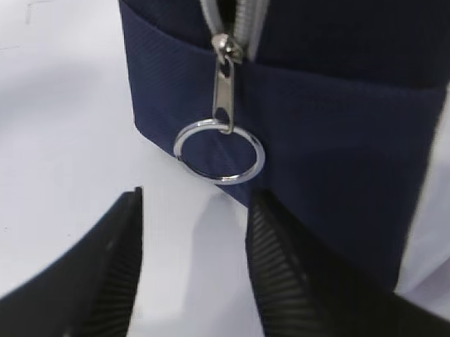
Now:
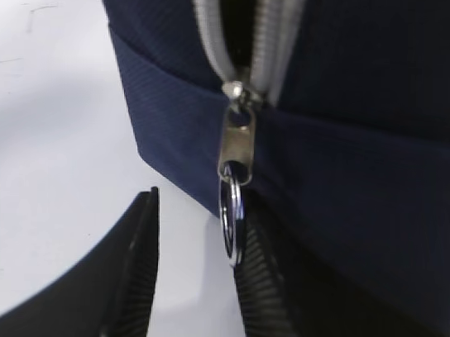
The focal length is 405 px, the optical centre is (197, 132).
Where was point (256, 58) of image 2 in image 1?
[239, 13]
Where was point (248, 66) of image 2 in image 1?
[233, 22]
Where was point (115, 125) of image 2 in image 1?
[108, 108]
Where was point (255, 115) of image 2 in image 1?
[237, 67]
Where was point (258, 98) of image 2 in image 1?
[240, 51]
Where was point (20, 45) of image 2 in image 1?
[17, 35]
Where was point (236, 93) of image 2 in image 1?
[222, 44]
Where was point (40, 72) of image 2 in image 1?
[38, 59]
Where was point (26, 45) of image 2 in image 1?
[24, 36]
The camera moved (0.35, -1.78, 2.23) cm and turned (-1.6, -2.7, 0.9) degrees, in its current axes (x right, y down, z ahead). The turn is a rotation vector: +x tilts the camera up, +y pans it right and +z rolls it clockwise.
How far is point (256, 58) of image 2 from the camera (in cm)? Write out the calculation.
Same point in image 1: (239, 13)
Lens distortion: small
With the camera's turn undone = (239, 13) rotated by (1.6, 2.7, -0.9) degrees = (257, -1)
Shift in y = -1 − 58 = -59 px
Pixels from centre = -1 − 132 = -133 px
Depth = (focal length × move down − pixels from centre × move ahead) ÷ shift = (405 × (-1.78) − (-133) × 2.23) ÷ (-59) = (-720.9 − (-296.59)) ÷ (-59) = -424.31 ÷ (-59) = 7.2 cm
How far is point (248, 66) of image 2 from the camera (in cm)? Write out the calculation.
Same point in image 1: (233, 22)
Lens distortion: small
With the camera's turn undone = (233, 22) rotated by (1.6, 2.7, -0.9) degrees = (251, 8)
Shift in y = 8 − 66 = -58 px
Pixels from centre = 8 − 132 = -124 px
Depth = (focal length × move down − pixels from centre × move ahead) ÷ shift = (405 × (-1.78) − (-124) × 2.23) ÷ (-58) = (-720.9 − (-276.52)) ÷ (-58) = -444.38 ÷ (-58) = 7.7 cm
